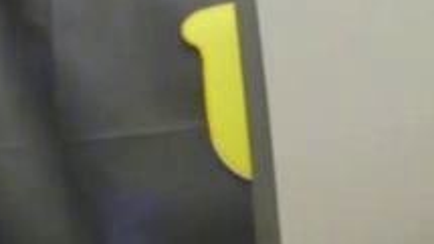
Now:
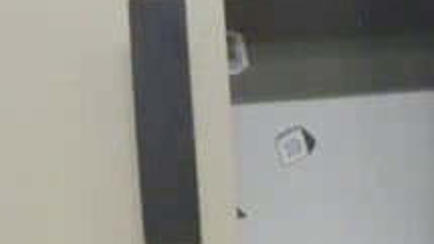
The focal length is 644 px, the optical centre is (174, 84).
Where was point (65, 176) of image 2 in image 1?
out of view
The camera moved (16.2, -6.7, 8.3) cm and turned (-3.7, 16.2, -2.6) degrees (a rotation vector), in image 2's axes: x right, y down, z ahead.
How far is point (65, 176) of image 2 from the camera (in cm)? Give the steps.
In image 1: out of view, so can't triangulate
Depth by eye: about 36.2 cm
